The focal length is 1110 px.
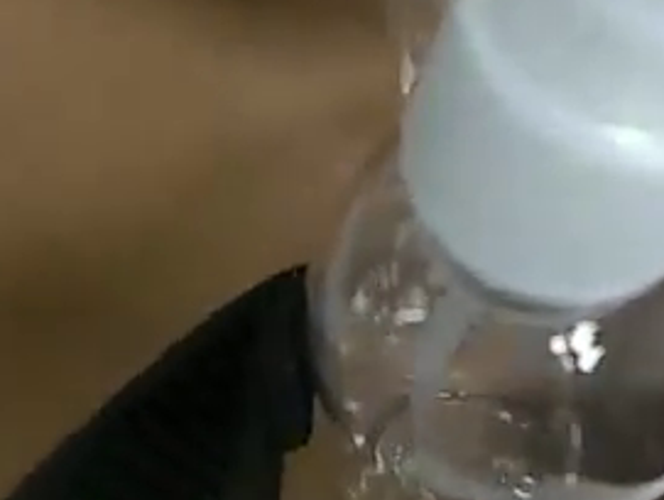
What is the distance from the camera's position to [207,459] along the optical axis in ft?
0.337

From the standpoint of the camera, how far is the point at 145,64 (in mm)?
210

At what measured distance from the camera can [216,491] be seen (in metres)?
0.099

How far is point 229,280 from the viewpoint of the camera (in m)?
0.195

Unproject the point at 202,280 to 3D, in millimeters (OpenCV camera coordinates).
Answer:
(-22, 5, 196)

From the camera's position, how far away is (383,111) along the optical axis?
0.672 feet

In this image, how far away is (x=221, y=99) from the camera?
0.679 feet

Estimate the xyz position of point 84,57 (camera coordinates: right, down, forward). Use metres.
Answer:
(-0.047, -0.037, 0.212)

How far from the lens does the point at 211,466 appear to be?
0.102 m

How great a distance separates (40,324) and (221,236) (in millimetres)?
34

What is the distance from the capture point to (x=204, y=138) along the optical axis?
205 mm

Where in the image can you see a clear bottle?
(525, 393)

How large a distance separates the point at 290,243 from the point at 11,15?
2.87 inches
